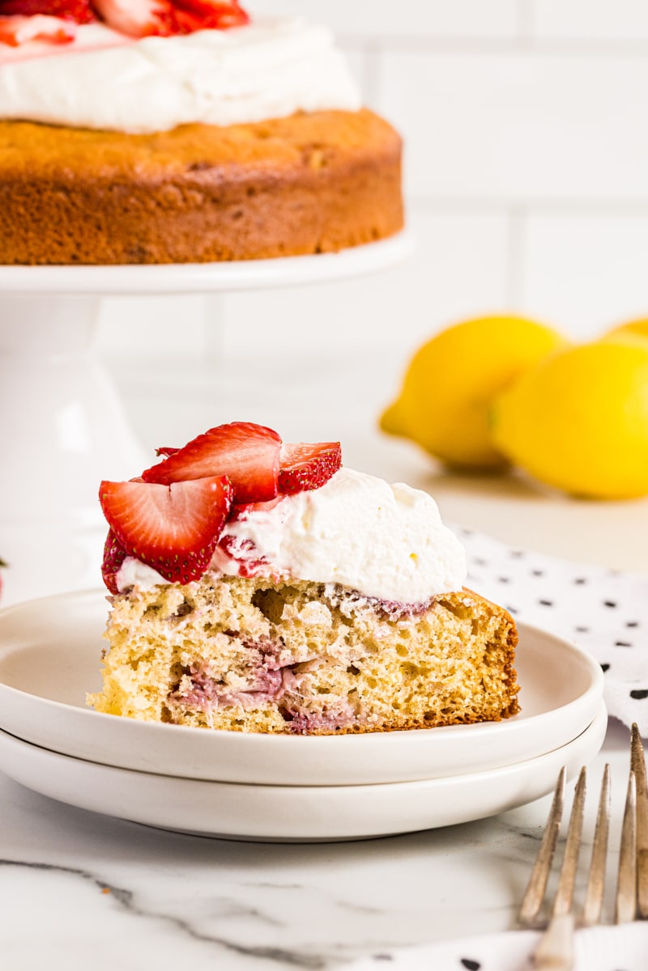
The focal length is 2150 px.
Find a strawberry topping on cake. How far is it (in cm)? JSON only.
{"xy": [208, 501], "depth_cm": 49.5}
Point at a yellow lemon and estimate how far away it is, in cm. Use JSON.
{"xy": [466, 385], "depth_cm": 83.8}
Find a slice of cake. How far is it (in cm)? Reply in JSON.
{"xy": [292, 597], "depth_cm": 50.6}
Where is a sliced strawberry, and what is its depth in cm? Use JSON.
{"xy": [228, 460], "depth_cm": 50.6}
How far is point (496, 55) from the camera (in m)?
1.13
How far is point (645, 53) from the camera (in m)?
1.14
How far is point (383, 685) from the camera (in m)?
0.51
